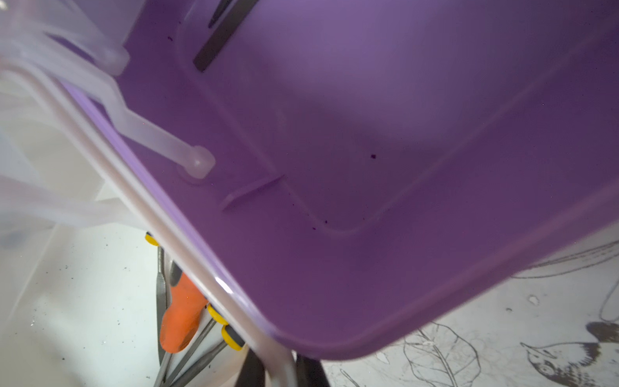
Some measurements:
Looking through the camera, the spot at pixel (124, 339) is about 20 cm away.
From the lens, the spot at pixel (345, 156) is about 13 cm away.
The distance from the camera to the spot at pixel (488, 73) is 11 cm.
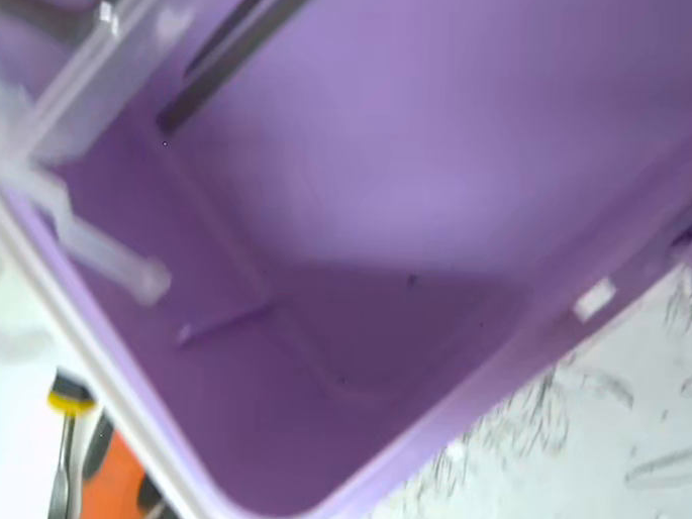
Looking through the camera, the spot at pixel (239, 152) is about 22 cm away.
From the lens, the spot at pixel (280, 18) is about 21 cm away.
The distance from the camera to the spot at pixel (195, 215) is 22 cm.
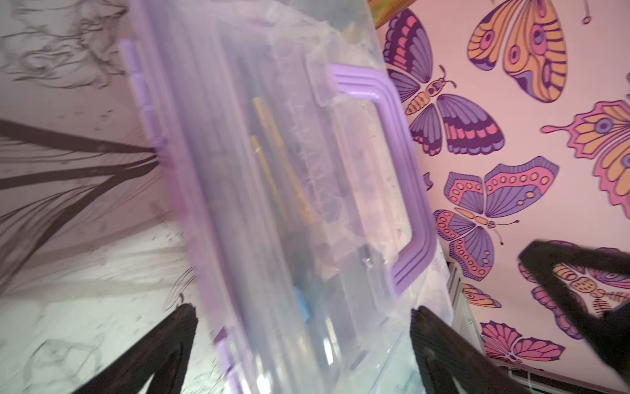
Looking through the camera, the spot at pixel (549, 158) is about 38 cm away.
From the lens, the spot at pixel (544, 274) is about 12 cm away.
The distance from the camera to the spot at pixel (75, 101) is 14 cm.
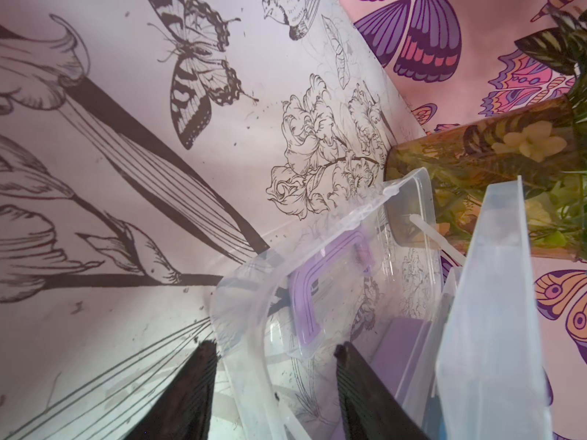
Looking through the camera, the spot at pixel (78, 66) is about 9 cm away.
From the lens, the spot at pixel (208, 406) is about 8 cm away.
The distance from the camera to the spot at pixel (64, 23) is 9 cm.
